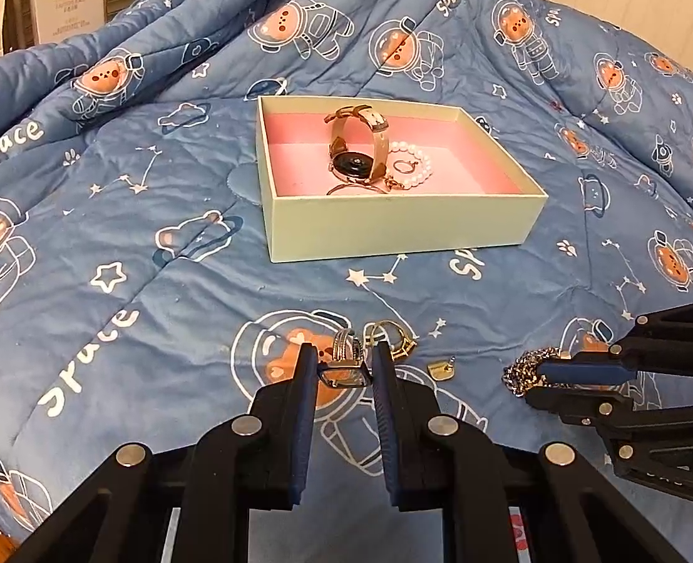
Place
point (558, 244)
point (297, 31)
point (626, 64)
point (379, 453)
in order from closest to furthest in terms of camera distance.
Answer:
point (379, 453) → point (558, 244) → point (297, 31) → point (626, 64)

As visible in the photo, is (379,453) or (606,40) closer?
(379,453)

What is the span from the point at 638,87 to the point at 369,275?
1.895 feet

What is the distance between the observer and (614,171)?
44.7 centimetres

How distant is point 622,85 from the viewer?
426mm

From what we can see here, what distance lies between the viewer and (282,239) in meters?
0.22

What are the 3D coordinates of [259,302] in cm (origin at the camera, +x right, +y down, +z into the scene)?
(-4.8, 1.2, 20.6)

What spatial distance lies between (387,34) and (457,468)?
45.2 centimetres

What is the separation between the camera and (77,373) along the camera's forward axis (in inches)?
5.85

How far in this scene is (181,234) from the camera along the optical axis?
228mm

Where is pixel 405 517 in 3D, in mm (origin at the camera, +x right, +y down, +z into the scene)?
(25, 101, 140)

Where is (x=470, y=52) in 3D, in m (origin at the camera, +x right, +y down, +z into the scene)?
(0.168, -0.306, 0.430)

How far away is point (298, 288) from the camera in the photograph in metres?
0.22

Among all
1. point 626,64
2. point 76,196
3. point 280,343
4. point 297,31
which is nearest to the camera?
point 280,343

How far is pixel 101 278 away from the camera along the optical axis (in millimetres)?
190

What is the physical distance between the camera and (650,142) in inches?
17.19

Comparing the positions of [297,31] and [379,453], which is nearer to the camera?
[379,453]

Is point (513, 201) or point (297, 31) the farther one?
point (297, 31)

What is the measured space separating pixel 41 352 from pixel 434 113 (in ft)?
1.20

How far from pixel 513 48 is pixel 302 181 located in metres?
0.39

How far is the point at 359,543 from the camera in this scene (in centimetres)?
13.0

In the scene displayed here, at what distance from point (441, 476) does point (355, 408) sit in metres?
0.11

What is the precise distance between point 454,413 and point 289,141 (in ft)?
0.86
